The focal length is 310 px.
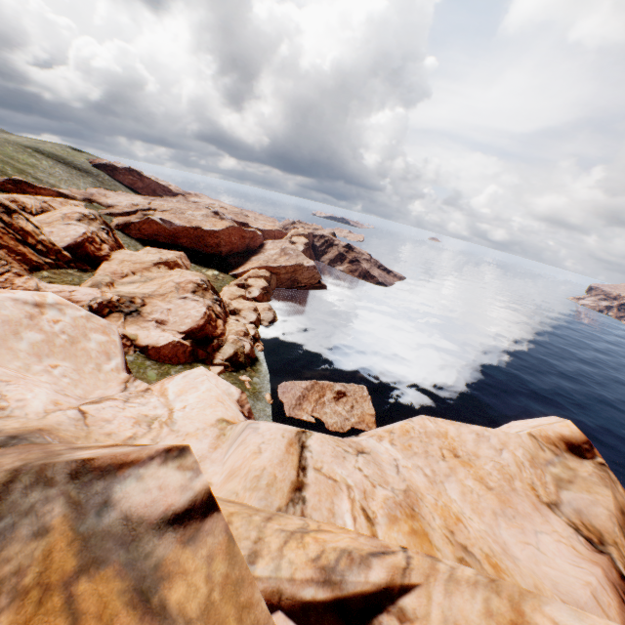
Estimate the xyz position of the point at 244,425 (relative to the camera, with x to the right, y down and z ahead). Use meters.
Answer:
(-2.19, 3.65, 10.10)

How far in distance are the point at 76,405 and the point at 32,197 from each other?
65.5 meters

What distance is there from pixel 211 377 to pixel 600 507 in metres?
16.4

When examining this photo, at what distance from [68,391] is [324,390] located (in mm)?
34937

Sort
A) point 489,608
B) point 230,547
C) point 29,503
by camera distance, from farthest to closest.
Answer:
point 489,608, point 230,547, point 29,503

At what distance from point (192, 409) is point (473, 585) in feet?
33.9

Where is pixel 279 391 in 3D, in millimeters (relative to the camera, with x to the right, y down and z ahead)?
(-4557, 10951, 43531)

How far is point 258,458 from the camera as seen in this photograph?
8469 mm

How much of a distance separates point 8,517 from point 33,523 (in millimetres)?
240

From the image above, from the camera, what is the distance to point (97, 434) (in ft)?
30.3

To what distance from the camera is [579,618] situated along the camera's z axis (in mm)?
4055

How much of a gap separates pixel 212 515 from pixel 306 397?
129ft

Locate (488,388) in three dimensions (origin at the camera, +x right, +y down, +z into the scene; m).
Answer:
(33.42, 14.35, 59.25)

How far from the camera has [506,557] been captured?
7.92 m

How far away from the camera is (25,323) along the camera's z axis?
41.1 feet

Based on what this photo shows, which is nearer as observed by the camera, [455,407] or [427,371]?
[455,407]

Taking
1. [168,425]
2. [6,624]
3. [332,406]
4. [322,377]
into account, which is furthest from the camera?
[322,377]

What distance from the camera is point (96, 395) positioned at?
12500 millimetres

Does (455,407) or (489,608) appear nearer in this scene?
(489,608)

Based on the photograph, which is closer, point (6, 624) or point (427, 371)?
point (6, 624)

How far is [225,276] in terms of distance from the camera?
246 feet

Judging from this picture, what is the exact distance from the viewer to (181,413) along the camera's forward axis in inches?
467

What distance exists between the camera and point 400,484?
30.7 feet
